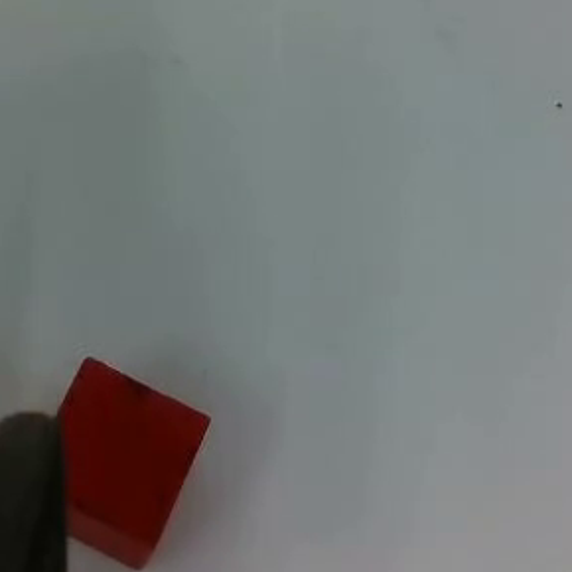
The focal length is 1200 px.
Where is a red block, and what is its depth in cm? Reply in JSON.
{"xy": [131, 458], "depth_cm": 40.6}
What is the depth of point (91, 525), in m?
0.41
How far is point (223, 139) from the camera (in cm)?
52.3
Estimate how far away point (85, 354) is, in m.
0.47
